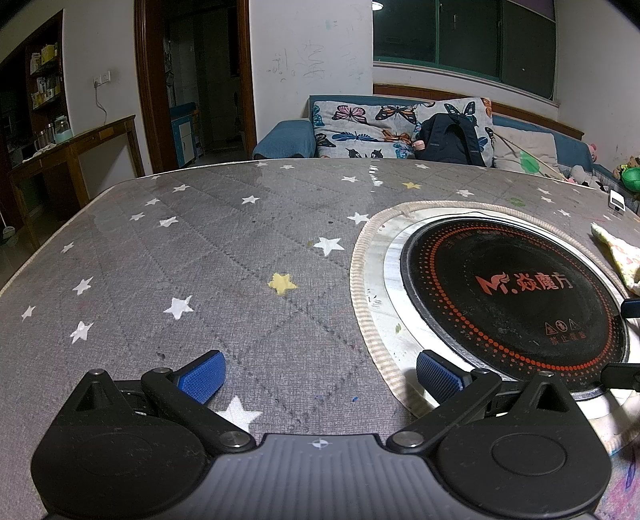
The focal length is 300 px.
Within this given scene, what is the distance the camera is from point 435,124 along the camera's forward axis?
116.3 centimetres

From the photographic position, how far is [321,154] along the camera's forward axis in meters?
1.396

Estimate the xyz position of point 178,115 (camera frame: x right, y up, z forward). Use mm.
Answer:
(-1411, 1648, 2346)

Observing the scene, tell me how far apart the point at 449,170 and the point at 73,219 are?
1.875ft

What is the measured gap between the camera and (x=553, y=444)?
4.4 centimetres

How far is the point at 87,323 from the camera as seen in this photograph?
16.0 cm

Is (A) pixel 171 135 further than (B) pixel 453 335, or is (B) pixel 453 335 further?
(A) pixel 171 135

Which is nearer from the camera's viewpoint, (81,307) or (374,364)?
(374,364)

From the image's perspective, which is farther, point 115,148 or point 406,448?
point 115,148

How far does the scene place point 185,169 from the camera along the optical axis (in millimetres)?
430

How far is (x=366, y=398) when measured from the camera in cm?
12.7

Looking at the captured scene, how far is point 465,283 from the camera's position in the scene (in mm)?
198

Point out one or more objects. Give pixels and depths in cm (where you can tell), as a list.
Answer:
- wooden side table (72,152)
- garment (618,256)
- black backpack (452,138): 119.8 cm
- cooktop (508,300): 18.2 cm

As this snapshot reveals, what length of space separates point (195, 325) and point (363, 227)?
161mm

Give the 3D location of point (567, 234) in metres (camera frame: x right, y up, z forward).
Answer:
(0.292, 0.057, 0.261)

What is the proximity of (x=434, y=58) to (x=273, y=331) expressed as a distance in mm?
2650

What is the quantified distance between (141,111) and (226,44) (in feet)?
6.336

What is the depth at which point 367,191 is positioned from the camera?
321 mm
